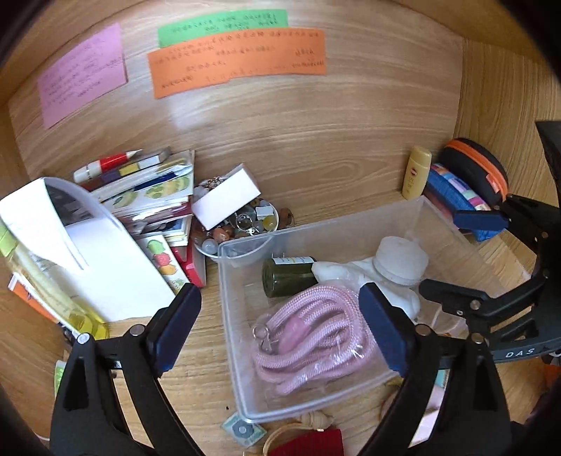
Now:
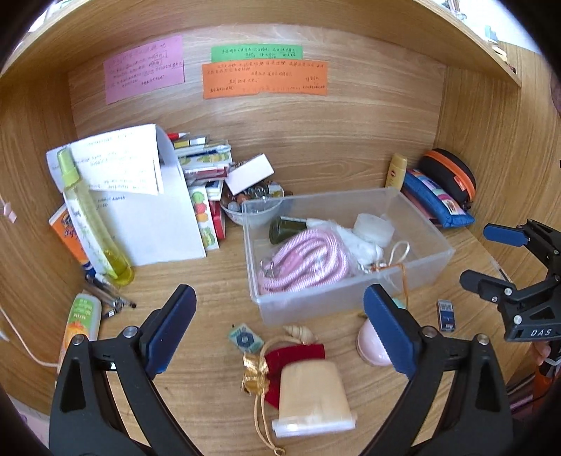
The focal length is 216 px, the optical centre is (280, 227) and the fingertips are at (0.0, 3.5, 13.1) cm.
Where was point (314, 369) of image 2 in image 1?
out of view
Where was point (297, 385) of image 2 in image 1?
out of view
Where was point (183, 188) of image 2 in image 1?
[127, 242]
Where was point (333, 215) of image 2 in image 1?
[347, 242]
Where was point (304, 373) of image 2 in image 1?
out of view
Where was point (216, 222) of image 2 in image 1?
[190, 272]
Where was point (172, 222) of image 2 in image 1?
[130, 278]
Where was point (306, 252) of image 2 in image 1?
[314, 319]
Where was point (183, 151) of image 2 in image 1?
[130, 180]
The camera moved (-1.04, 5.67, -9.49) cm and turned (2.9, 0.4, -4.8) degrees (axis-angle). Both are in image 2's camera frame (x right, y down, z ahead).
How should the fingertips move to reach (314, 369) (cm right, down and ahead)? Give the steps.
Match in image 1: out of view, so can't triangulate
Estimated depth ≈ 14.7 cm
Right of the camera ≈ 2.8 cm
Down from the camera ≈ 11.6 cm
Offset = (right, down, depth) - fingertips = (2.8, 11.6, 14.7) - (0.0, 3.5, 13.1) = (2.8, 8.1, 1.6) cm
Would the fingertips close on that exact spot? no
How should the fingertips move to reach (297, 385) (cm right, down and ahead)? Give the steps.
Match in image 1: out of view, so can't triangulate
Estimated depth ≈ 13.7 cm
Right of the camera ≈ 1.4 cm
Down from the camera ≈ 12.5 cm
Offset = (right, down, depth) - fingertips = (1.4, 12.5, 13.7) - (0.0, 3.5, 13.1) = (1.4, 9.0, 0.6) cm
Would the fingertips close on that exact spot? no
